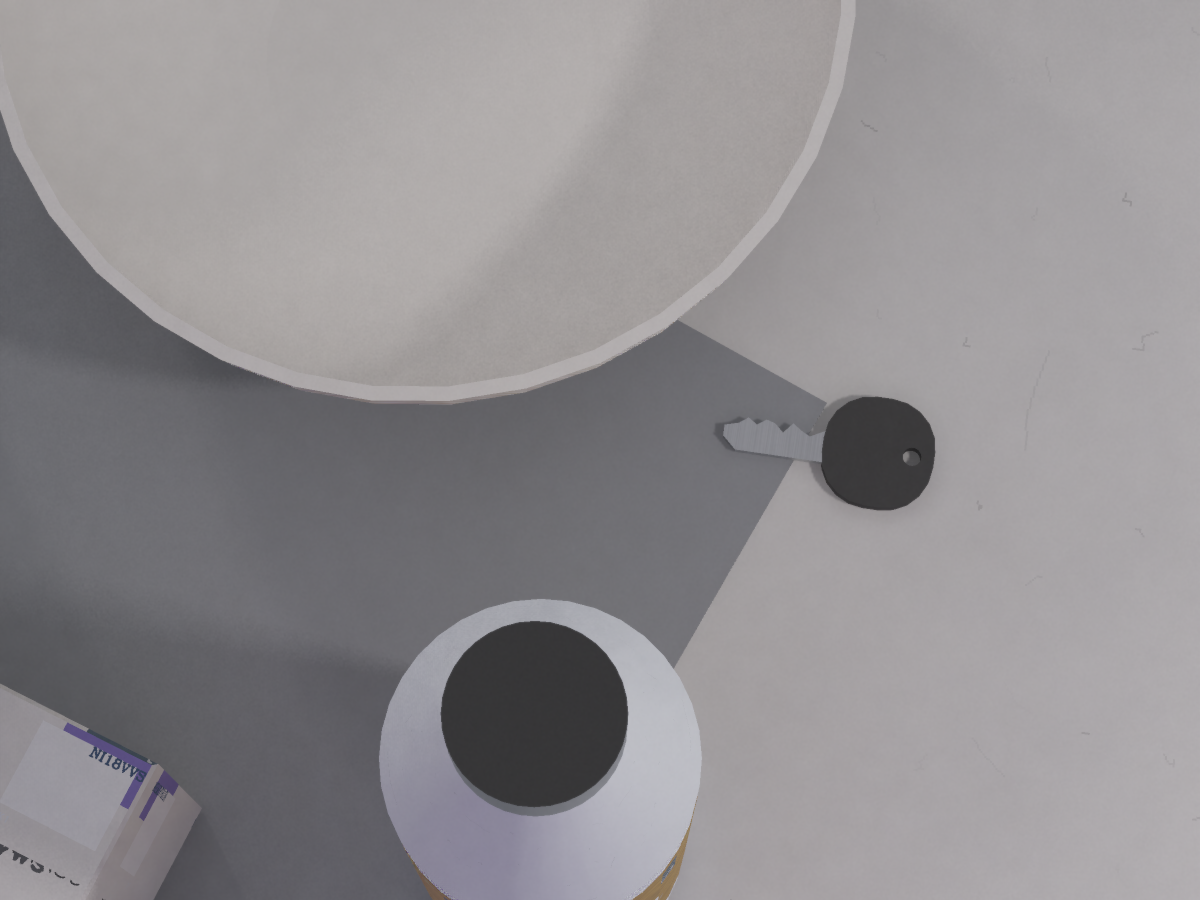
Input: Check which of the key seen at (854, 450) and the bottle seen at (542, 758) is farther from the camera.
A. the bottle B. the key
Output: B
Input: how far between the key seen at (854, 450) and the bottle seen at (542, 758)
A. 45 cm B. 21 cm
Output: B
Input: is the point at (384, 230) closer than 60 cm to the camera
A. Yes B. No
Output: B
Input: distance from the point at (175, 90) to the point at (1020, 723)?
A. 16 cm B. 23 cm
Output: B
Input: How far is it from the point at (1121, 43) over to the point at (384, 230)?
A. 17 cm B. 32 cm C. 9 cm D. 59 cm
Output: A
